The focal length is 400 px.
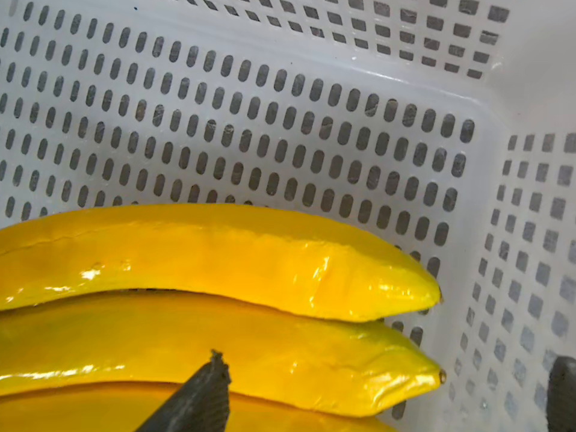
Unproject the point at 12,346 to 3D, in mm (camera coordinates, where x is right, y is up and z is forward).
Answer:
(-94, -42, 181)

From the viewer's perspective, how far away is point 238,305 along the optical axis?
164mm

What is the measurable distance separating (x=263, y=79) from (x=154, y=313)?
107mm

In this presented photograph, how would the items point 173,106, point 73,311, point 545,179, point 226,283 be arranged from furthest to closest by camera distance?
1. point 173,106
2. point 73,311
3. point 226,283
4. point 545,179

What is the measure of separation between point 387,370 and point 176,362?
0.250ft

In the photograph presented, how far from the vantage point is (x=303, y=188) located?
19.8 centimetres

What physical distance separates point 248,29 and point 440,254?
0.14 meters

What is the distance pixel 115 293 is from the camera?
0.18 metres

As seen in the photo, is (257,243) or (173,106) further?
(173,106)

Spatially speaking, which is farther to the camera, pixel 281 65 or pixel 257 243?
pixel 281 65

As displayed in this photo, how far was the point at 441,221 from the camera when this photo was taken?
0.18m

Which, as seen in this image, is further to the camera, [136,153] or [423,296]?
[136,153]

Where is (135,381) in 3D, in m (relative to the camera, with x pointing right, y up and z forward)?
(-0.053, -0.056, 0.179)

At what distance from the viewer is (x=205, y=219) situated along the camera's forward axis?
6.30 inches

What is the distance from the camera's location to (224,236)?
0.16m

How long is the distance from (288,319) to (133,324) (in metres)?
0.06

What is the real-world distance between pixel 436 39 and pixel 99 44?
17.2cm

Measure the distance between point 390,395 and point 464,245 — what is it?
7.4 centimetres

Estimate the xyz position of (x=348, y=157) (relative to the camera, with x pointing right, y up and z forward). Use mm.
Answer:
(29, 26, 189)

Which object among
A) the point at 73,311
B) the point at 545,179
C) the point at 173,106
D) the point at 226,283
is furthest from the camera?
the point at 173,106

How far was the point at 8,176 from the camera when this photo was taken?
0.814ft

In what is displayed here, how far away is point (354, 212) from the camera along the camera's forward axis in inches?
7.52

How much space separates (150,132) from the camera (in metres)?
0.22
